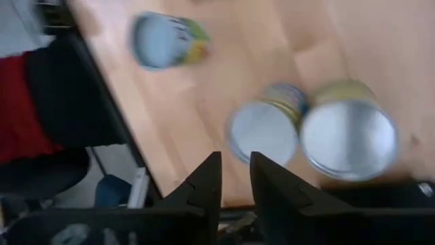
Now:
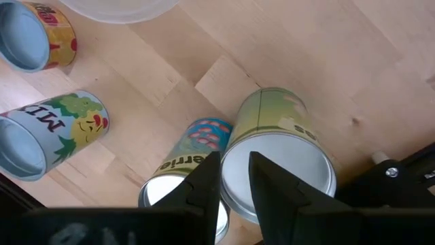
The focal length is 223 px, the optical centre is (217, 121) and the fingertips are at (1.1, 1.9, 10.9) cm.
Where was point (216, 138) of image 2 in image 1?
[293, 106]
